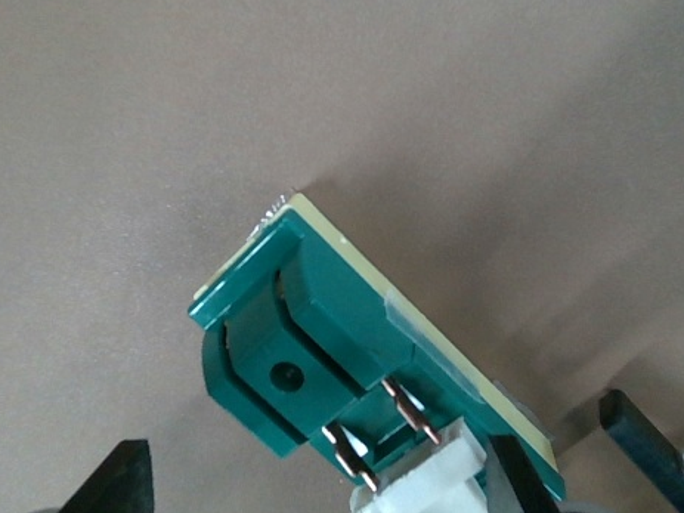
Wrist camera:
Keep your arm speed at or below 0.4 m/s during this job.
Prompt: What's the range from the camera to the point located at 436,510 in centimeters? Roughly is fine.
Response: Approximately 15 cm

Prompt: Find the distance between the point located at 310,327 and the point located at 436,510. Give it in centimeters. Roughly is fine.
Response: Approximately 6 cm

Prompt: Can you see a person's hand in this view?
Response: No, there is no person's hand in view.

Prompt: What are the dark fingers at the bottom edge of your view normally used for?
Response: Gripping and holding objects

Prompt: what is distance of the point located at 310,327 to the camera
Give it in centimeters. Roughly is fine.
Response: Approximately 14 cm

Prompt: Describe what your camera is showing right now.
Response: A green plastic part with a cream-coloured edge, two copper-coloured metal pins and a white piece sits against a plain greyish-brown surface, with dark gripper parts at the bottom.

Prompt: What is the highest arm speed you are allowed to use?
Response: The highest arm speed allowed is 0.4 m/s.

